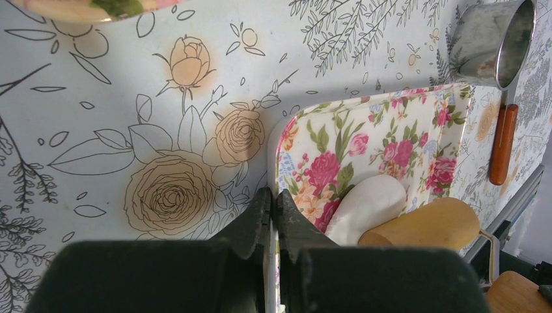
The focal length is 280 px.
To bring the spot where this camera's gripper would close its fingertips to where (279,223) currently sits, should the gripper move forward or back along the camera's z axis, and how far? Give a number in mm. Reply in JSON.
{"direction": "back", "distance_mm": 51}

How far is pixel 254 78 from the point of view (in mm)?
129

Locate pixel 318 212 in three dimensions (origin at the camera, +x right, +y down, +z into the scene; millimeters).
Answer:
(26, 34, 179)

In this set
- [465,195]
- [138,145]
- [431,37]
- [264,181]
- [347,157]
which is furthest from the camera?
[465,195]

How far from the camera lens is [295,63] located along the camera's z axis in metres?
0.140

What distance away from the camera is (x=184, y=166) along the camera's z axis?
0.120m

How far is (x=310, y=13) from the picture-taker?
0.448 ft

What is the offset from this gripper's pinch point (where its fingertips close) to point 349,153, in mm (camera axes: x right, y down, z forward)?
(49, -23, 33)

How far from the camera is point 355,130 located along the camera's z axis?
17.8 cm

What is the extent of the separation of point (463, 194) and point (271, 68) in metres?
0.343

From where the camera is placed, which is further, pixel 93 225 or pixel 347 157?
pixel 347 157

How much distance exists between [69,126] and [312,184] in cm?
12.1

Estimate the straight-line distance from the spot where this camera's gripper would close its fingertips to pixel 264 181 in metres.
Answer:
0.008

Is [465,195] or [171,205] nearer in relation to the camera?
[171,205]

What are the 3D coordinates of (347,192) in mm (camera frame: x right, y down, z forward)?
(48, 22, 191)

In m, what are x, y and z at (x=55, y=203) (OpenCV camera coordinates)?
(-0.077, 0.015, 0.096)

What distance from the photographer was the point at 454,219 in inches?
7.78

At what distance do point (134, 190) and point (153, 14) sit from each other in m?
0.066

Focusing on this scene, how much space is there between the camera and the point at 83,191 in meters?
0.100

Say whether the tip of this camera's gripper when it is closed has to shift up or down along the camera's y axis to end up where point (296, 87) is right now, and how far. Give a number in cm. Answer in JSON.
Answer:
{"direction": "up", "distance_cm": 5.6}

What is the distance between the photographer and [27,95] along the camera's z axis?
8.4 cm

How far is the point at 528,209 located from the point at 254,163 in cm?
85.0

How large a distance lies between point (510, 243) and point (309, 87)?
798mm

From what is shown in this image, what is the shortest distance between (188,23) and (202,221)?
85 mm

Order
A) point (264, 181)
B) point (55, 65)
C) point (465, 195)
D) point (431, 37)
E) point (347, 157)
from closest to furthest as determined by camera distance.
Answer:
point (55, 65) → point (264, 181) → point (347, 157) → point (431, 37) → point (465, 195)

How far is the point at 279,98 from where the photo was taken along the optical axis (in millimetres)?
140

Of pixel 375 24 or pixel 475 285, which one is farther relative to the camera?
pixel 375 24
